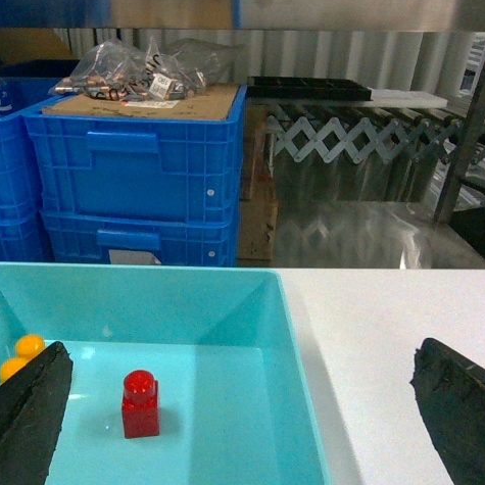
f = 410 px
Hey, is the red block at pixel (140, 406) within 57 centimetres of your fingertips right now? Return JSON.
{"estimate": true}
